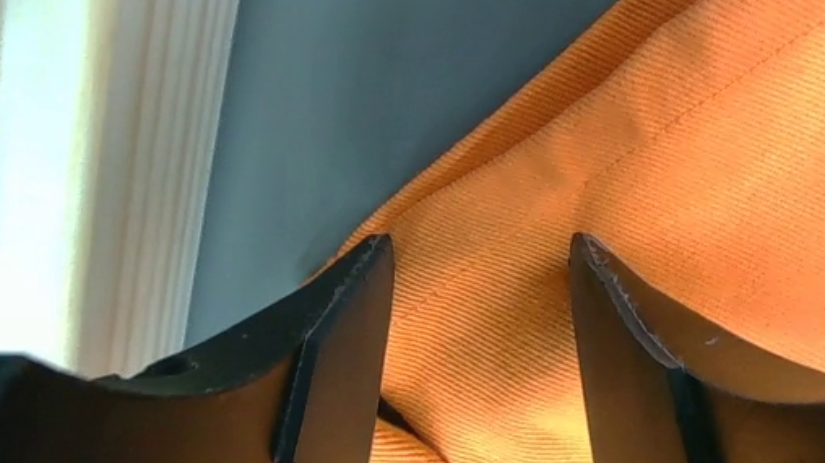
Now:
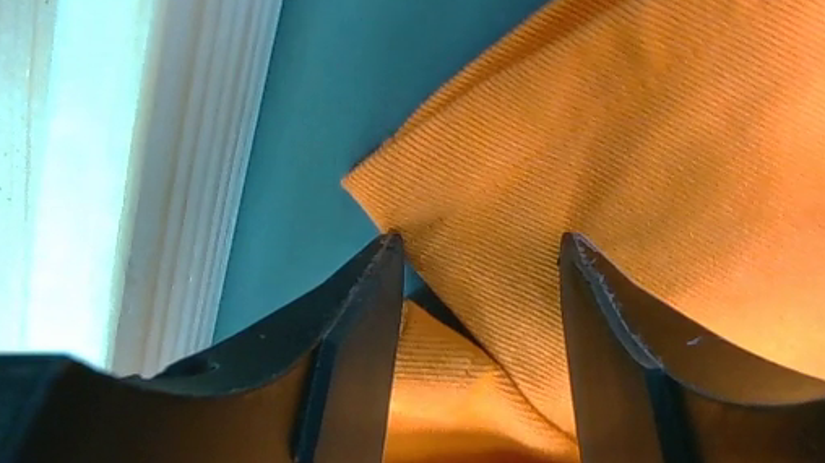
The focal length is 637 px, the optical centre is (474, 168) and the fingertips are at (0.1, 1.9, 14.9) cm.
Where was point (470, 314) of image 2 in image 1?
[420, 420]
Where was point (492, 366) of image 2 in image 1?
out of view
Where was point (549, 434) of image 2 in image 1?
out of view
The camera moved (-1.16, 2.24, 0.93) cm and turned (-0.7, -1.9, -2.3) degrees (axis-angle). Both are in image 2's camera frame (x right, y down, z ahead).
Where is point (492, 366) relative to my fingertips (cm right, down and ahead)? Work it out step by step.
Match in image 1: out of view, so can't triangulate
Depth ~ 14.7 cm
Right of the camera = (x - centre x) * depth / focal length = (492 - 474) * 14.7 / 637 = 0.4 cm
Down from the camera = (y - centre y) * depth / focal length = (366 - 168) * 14.7 / 637 = 4.6 cm
From the fingertips = (right, down, depth) - fingertips = (0.4, 4.6, 14.7) - (0.1, 1.9, 14.9) = (0.3, 2.7, -0.2) cm
Between the fingers? maybe
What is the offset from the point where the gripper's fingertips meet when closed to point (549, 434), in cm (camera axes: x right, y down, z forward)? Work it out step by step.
Match in image 1: out of view, so can't triangulate
Depth ~ 14.9 cm
Right of the camera = (x - centre x) * depth / focal length = (549 - 474) * 14.9 / 637 = 1.8 cm
Down from the camera = (y - centre y) * depth / focal length = (434 - 168) * 14.9 / 637 = 6.2 cm
From the fingertips = (right, down, depth) - fingertips = (1.8, 6.2, 14.9) - (0.1, 1.9, 14.9) = (1.7, 4.3, 0.0) cm
Between the fingers? no
